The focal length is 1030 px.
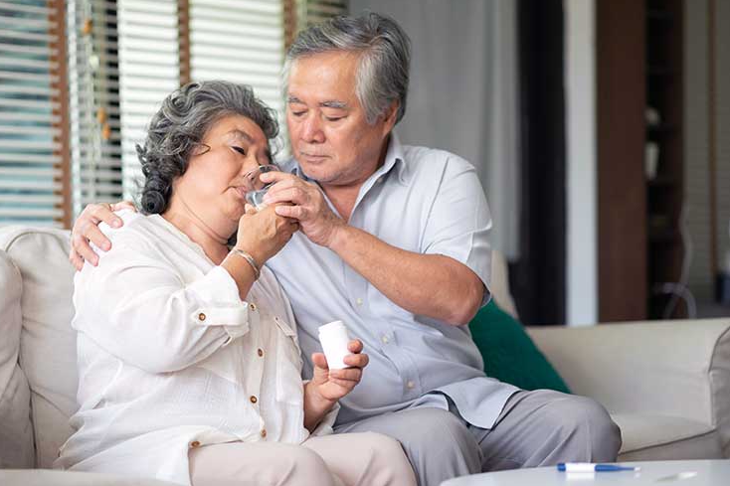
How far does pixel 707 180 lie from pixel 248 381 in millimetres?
4575

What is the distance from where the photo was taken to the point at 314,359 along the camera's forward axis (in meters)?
1.80

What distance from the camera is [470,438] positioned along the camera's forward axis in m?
1.87

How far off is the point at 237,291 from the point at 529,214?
3373 millimetres

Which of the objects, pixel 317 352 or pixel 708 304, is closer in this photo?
pixel 317 352

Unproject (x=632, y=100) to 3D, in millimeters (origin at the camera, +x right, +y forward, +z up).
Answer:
(1280, 4919, 682)

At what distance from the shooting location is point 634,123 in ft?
16.2

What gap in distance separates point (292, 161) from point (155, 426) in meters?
0.80

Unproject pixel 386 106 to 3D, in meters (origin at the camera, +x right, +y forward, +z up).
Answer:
(0.05, 2.16, 0.29)

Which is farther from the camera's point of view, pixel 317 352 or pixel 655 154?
pixel 655 154

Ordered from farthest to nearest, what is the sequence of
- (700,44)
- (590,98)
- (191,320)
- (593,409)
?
(700,44), (590,98), (593,409), (191,320)

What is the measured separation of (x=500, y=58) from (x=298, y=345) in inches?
115

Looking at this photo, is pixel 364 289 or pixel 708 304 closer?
pixel 364 289

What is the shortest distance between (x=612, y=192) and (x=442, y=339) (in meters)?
3.00

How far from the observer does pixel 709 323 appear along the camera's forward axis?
8.60 ft

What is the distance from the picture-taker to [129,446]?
1640 mm

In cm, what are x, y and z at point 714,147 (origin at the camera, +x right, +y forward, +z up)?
(197, 579, 54)

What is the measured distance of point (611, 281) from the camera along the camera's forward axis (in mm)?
4909

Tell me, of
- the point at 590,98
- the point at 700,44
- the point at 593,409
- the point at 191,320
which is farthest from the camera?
the point at 700,44

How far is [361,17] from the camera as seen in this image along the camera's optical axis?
2165 mm

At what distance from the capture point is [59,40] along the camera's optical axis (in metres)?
3.73

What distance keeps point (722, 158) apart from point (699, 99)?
37cm

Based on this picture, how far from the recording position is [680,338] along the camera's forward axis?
2619 millimetres
